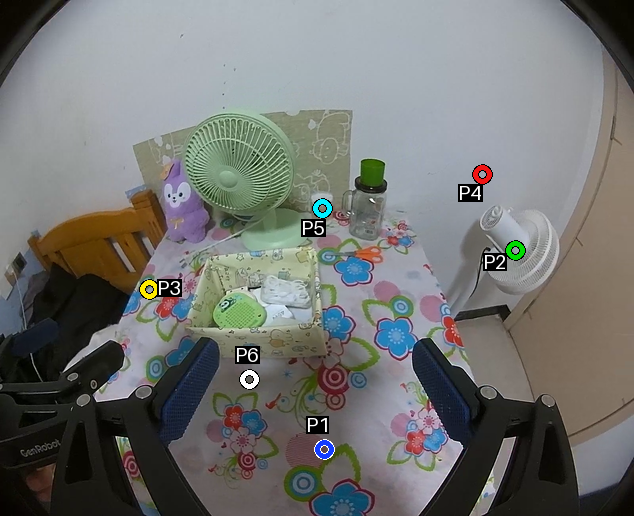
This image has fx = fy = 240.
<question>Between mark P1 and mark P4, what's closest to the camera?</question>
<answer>mark P1</answer>
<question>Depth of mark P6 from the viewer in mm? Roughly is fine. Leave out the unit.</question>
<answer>350</answer>
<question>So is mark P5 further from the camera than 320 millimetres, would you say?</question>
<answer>Yes</answer>
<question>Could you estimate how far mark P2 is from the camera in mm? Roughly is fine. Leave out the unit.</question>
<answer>541</answer>
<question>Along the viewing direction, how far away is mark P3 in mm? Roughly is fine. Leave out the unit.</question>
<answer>488</answer>
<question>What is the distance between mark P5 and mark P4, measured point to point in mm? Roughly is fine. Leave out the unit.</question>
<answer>528</answer>
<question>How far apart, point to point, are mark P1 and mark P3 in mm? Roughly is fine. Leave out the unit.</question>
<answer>508</answer>
